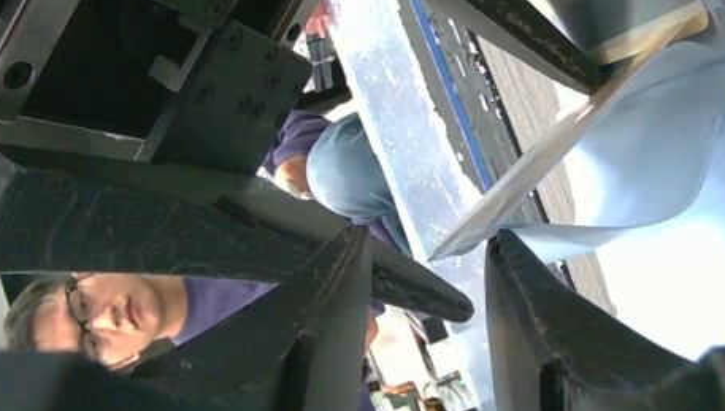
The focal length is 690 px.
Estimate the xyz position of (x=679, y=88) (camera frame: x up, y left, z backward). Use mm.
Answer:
(24, -66, -135)

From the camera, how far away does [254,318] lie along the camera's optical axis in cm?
9.7

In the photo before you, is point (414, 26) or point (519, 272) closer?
point (519, 272)

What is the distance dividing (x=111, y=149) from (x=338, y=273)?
7.2 centimetres

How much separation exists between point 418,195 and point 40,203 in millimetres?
492

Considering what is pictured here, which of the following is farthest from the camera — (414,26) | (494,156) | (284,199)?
(414,26)

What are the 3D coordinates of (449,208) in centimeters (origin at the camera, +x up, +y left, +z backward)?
(-0.2, -6.2, -47.5)

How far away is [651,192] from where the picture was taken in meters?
0.153

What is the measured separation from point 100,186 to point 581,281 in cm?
19.4

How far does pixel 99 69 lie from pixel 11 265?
1.95 inches

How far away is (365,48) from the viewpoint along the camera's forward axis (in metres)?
0.598

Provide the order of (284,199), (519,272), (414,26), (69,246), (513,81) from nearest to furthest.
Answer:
(519,272) → (69,246) → (284,199) → (513,81) → (414,26)

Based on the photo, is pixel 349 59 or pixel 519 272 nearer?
pixel 519 272

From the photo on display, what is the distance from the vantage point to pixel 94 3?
0.490ft

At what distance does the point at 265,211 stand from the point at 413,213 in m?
0.528

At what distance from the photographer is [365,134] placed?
0.895 m

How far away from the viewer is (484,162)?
346 mm

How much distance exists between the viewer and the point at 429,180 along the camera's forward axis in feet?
1.711

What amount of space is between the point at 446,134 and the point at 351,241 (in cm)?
26.9

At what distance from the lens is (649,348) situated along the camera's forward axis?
0.261 feet

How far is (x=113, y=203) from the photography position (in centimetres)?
13.9

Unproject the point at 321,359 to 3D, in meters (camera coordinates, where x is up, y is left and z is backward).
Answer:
(-0.019, 0.005, -0.086)

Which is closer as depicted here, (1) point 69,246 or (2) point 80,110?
(1) point 69,246
